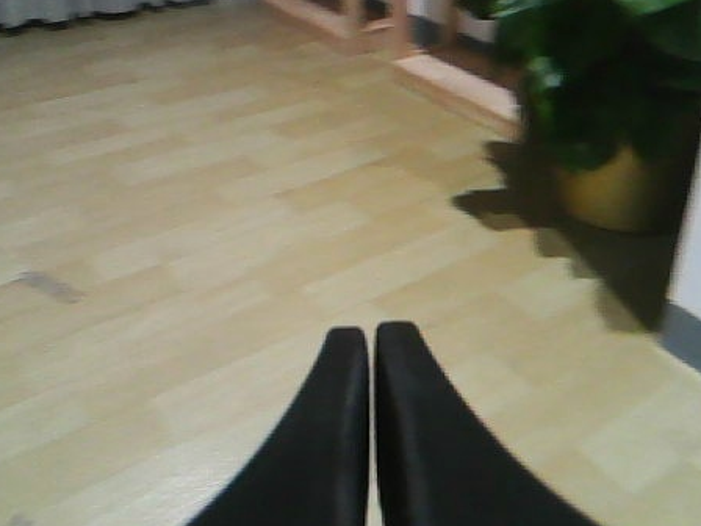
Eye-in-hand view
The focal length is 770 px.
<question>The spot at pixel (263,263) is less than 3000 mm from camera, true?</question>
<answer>Yep</answer>
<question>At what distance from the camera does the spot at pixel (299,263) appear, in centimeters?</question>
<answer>Maybe 164.3 cm.</answer>
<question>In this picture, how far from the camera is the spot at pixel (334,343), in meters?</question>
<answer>Approximately 0.131 m.</answer>
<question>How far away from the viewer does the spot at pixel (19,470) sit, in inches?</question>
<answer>It's about 48.3 in away.</answer>
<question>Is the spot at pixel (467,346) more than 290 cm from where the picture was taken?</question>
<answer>Nope</answer>
